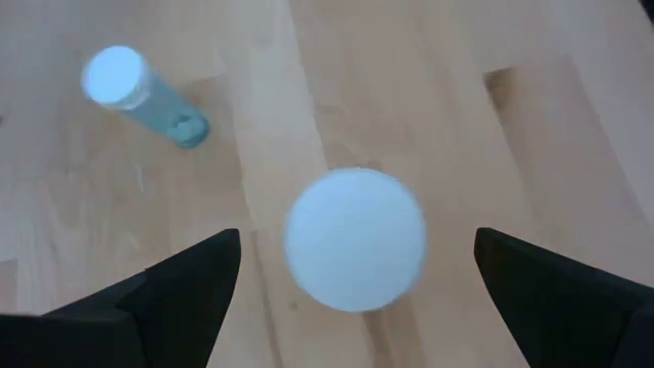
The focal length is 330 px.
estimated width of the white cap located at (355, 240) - 4.4 cm
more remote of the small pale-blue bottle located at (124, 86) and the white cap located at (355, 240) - the small pale-blue bottle
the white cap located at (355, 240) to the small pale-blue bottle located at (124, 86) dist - 11.2 cm
